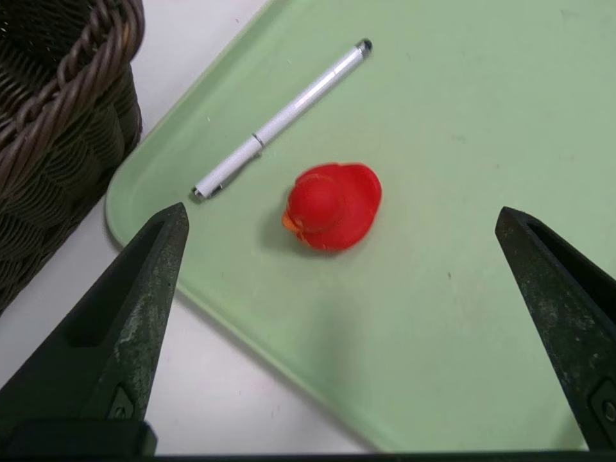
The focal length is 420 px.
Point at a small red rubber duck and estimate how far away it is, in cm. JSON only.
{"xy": [333, 205], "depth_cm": 19.1}
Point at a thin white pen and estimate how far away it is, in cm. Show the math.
Location: (283, 119)
Edge pixels: (196, 197), (371, 42)
Span in pixels = √((371 - 196)² + (197 - 42)²) = 234 px
Physical span ≈ 14.0 cm
Depth = focal length × physical span / span in pixels = 420 × 14.0 / 234 = 25.1 cm
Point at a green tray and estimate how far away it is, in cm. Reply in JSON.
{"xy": [479, 129], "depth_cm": 23.4}
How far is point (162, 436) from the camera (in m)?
0.204
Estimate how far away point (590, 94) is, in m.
0.234
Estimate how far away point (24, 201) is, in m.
0.172
